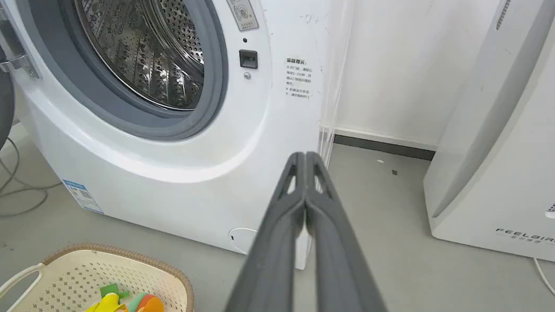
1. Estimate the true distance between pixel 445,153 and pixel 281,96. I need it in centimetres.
roughly 51.9 cm
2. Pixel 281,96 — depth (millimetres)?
Roughly 319 mm from the viewpoint.
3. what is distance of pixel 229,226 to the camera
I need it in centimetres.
Somewhere near 55.3 cm.
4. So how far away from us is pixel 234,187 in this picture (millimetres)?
Looks like 461 mm.
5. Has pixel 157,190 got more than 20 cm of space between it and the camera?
Yes
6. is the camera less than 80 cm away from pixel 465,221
Yes
